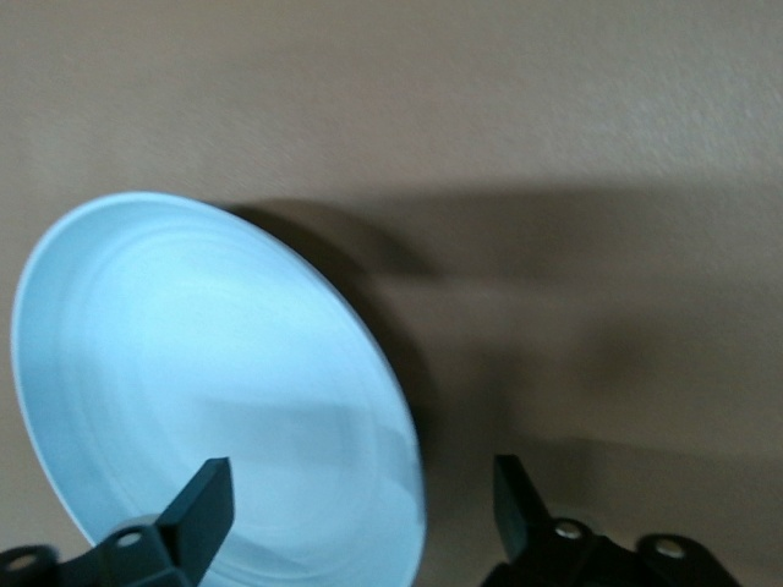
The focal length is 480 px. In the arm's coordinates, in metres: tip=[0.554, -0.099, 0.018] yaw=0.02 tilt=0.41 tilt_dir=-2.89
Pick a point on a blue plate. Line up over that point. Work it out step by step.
Blue plate: pixel (208, 380)
Going straight down, the gripper lands at: (379, 448)
Gap right in the image ≈ -0.082 m
Gap up in the image ≈ 0.015 m
Image right, in the arm's axes = (cos(yaw), sin(yaw)) = (cos(0.02), sin(0.02)) = (1.000, 0.020)
Image up, in the arm's axes = (-sin(yaw), cos(yaw)) = (-0.020, 1.000)
Move = gap right × image right + gap up × image up = -0.082 × (1.000, 0.020) + 0.015 × (-0.020, 1.000) = (-0.082, 0.013) m
Goal = tip + move = (0.554, -0.099) + (-0.082, 0.013) = (0.472, -0.086) m
Length of the move = √((-0.082)² + 0.013²) = 0.083 m
Lined up already (within 0.02 m)? 0.083 ≥ 0.02, so no
